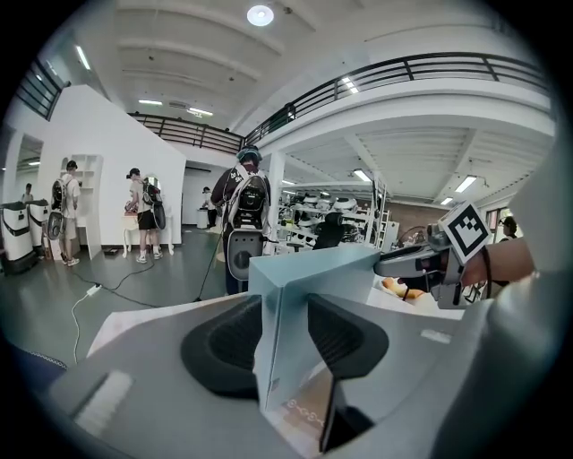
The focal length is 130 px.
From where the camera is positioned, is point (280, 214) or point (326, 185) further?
point (280, 214)

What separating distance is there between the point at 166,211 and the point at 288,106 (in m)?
3.23

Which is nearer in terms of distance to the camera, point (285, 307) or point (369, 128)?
point (285, 307)

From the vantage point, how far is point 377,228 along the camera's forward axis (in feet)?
5.29

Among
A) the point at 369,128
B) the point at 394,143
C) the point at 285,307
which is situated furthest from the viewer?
the point at 394,143

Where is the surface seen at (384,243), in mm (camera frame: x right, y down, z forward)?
(4129, 708, 4873)

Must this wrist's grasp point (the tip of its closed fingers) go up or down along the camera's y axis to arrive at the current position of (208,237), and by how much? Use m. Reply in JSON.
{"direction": "down", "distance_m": 0.221}

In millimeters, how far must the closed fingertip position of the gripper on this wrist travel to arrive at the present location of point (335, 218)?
1367

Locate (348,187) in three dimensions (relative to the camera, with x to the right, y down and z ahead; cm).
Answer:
(89.8, -54.8, 177.5)

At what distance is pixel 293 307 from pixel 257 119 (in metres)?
5.92

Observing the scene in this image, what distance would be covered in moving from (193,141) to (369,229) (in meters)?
4.35

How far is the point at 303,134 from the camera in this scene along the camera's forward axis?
192.4 centimetres

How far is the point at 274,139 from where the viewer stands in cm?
241.3

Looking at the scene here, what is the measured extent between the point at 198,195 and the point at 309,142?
3577 millimetres

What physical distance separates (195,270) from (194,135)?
3459 millimetres

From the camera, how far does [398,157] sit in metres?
2.04

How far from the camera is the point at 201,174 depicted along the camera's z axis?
3640 millimetres

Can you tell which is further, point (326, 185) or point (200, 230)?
point (200, 230)

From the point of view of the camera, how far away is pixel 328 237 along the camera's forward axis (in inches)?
56.97

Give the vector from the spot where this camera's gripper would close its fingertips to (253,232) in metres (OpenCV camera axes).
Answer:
(-0.265, -0.003, 0.973)

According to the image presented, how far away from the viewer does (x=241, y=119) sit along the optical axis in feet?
12.96

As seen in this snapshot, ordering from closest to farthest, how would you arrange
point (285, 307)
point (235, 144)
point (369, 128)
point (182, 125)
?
1. point (285, 307)
2. point (369, 128)
3. point (182, 125)
4. point (235, 144)

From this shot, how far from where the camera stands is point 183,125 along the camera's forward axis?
2.54m

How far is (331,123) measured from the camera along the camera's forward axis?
1.55 meters

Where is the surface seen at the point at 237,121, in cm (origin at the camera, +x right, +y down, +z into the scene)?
(-177.2, -391.0, 413.0)

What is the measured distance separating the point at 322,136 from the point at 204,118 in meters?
5.28

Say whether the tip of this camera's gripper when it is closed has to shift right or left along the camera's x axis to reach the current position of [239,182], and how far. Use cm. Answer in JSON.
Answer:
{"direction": "left", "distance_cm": 36.2}
